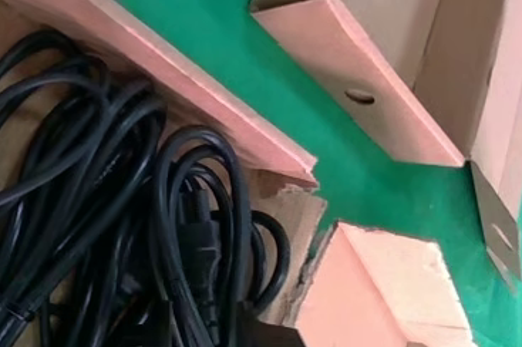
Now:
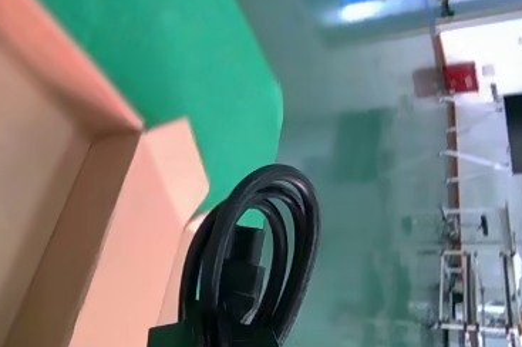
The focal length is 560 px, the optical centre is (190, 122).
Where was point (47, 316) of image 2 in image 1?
[456, 73]
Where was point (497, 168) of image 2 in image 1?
out of view
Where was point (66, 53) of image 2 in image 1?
out of view
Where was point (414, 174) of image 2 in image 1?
out of view
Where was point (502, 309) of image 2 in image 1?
out of view
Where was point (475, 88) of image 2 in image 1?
out of view
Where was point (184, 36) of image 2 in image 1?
out of view
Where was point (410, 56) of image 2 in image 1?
out of view
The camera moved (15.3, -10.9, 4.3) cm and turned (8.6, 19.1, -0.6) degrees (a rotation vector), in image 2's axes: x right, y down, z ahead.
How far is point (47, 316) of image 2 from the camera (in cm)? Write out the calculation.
In image 1: (456, 73)
Lens distortion: small
Without the rotation = (456, 73) rotated by (-8.6, -19.1, 0.6) degrees = (251, 160)
Shift in x = 251 - 47 = 204 px
Pixels from centre = 251 - 190 = 61 px
Depth = (focal length * move right - pixels from centre * move ahead) / shift = (560 * 15.3 - 61 * 4.3) / 204 = (8568 - 262.3) / 204 = 8305.7 / 204 = 40.7 cm
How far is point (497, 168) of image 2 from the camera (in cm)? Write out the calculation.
In image 1: out of view, so can't triangulate
Depth ≈ 584.5 cm
